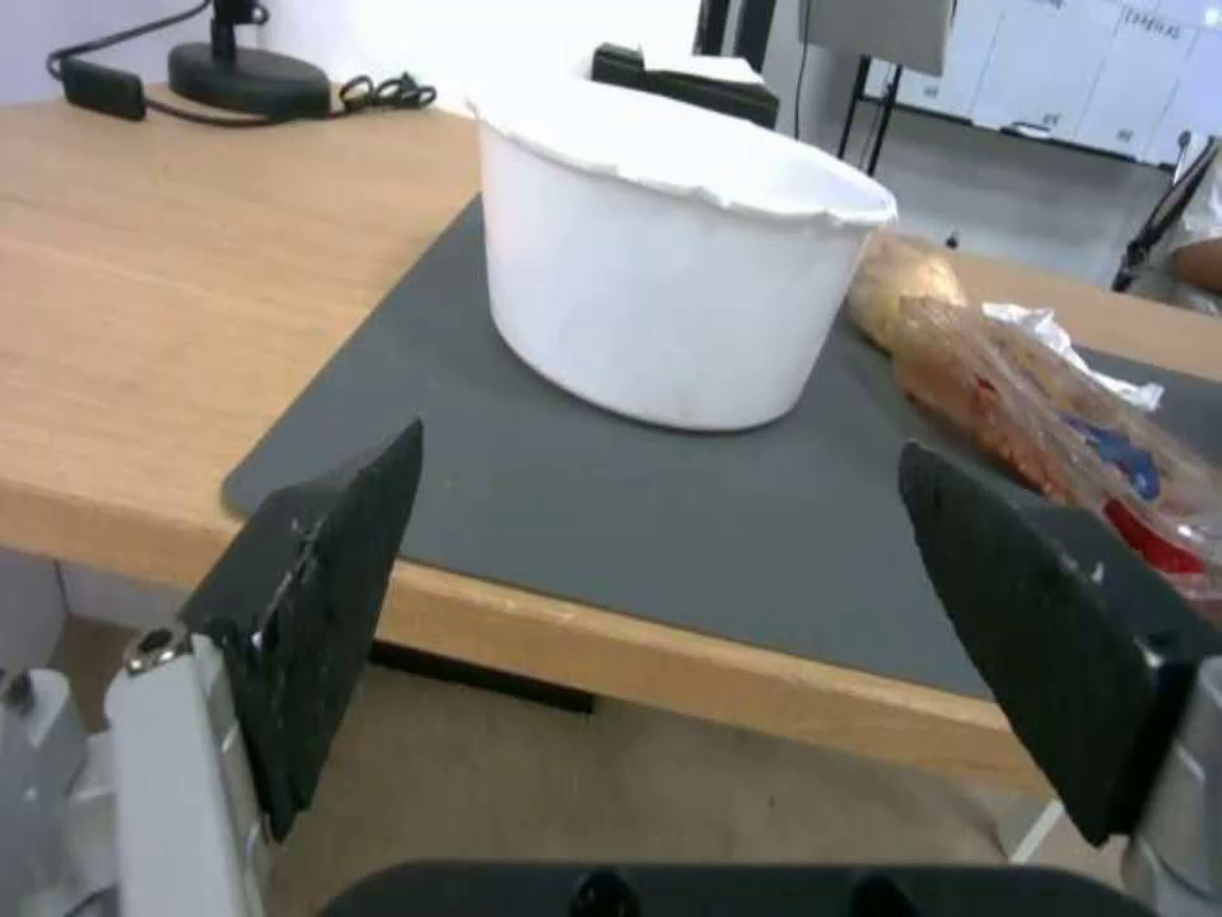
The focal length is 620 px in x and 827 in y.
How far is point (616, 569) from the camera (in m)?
0.235
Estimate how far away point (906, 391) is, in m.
0.401
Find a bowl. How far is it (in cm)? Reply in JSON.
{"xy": [675, 279], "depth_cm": 27.0}
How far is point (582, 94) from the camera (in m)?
0.412
